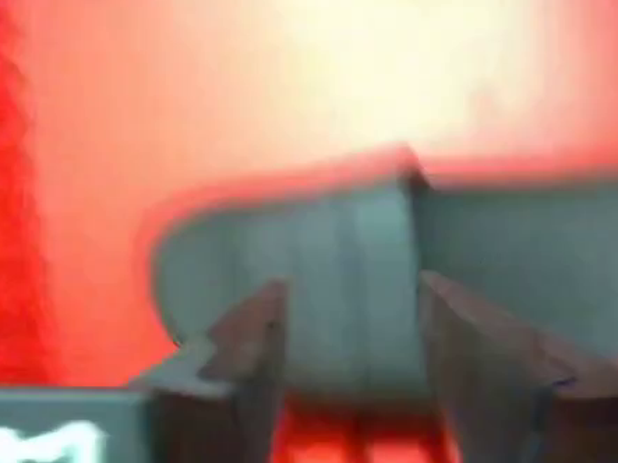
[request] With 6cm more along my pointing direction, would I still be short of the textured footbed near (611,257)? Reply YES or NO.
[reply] YES
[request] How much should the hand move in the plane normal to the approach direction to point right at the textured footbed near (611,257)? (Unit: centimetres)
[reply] right by 12.1cm; down by 2.9cm
